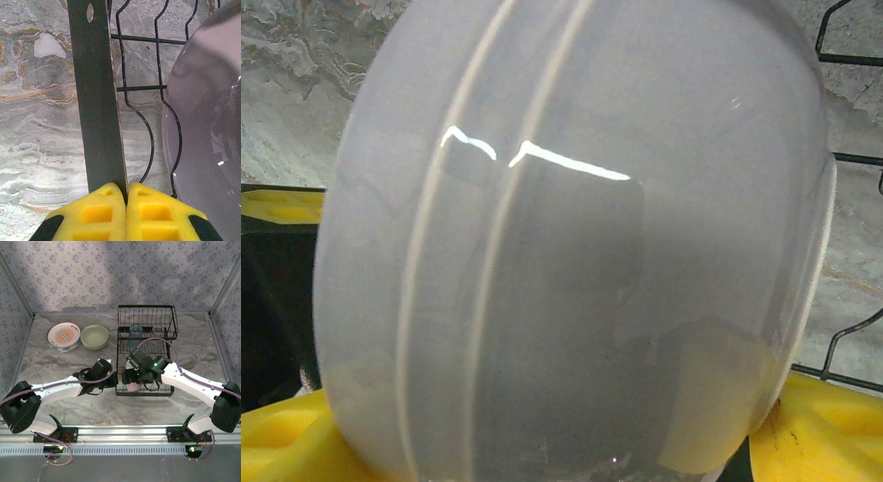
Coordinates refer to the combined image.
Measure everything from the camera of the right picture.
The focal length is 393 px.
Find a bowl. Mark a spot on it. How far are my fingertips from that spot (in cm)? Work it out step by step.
Where the fingertips would meet: pixel (568, 390), depth ≈ 9.3 cm
Bowl: pixel (572, 251), depth ≈ 5.6 cm
Forward = object depth − fingertip depth = 5.6 − 9.3 = -3.7 cm
Right of the fingertips ≈ 0.0 cm
Down from the fingertips ≈ -3.4 cm
Straight-line distance = √(forward² + right² + down²) = √((-3.7)² + 0.0² + (-3.4)²) = 5.0 cm
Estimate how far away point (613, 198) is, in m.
0.06
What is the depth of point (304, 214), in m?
0.12
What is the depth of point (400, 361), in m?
0.06
